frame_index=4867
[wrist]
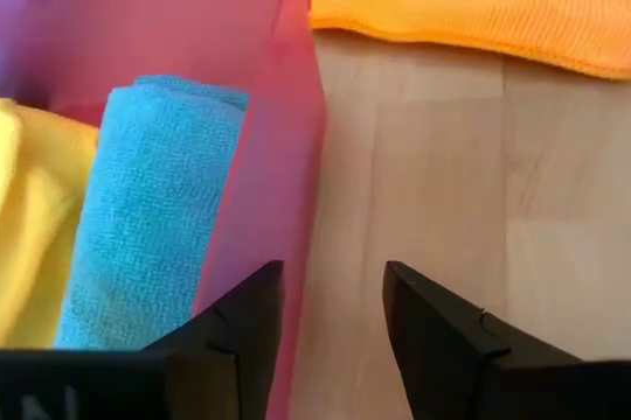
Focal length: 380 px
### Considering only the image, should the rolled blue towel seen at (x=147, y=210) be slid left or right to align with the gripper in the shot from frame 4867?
Right

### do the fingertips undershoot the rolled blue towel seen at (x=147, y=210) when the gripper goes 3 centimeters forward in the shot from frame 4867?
No

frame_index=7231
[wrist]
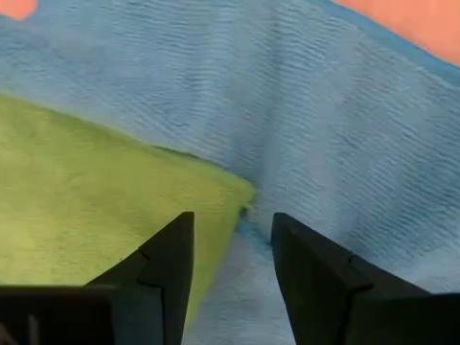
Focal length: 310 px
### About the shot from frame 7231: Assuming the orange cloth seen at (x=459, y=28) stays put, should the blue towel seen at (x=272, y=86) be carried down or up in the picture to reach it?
Up

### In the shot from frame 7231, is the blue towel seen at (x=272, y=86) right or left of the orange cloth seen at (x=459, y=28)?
Left

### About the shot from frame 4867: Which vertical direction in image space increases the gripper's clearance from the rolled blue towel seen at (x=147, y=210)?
Down

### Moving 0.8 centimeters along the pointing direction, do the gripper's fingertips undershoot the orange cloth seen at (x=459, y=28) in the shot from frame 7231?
Yes

